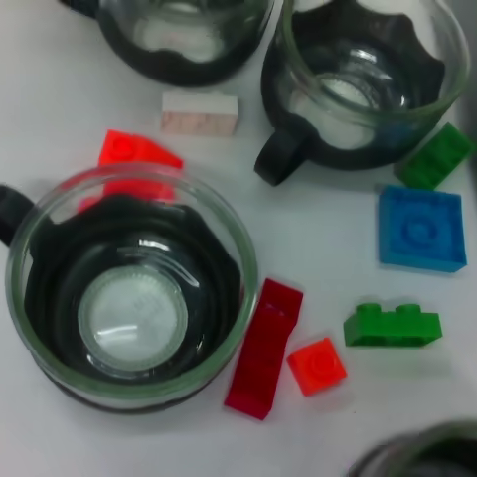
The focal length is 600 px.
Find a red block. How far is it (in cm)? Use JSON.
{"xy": [317, 367], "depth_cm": 22.3}
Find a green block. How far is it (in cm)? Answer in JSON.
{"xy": [405, 327], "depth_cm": 22.8}
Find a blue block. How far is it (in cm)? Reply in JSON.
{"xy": [420, 229], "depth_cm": 25.2}
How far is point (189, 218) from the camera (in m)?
0.22
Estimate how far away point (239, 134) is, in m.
0.27
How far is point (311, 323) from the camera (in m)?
0.23
